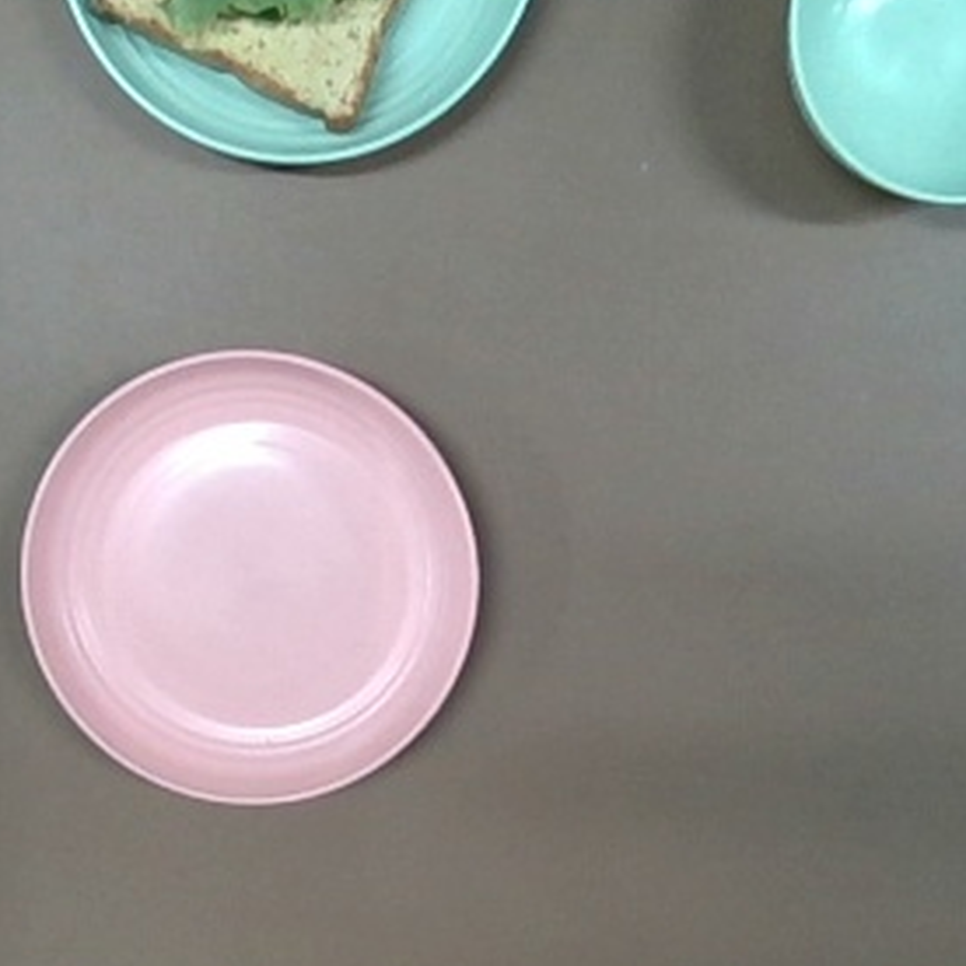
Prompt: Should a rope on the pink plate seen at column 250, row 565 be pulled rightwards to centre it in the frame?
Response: yes

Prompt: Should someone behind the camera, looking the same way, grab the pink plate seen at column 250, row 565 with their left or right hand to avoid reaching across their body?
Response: left

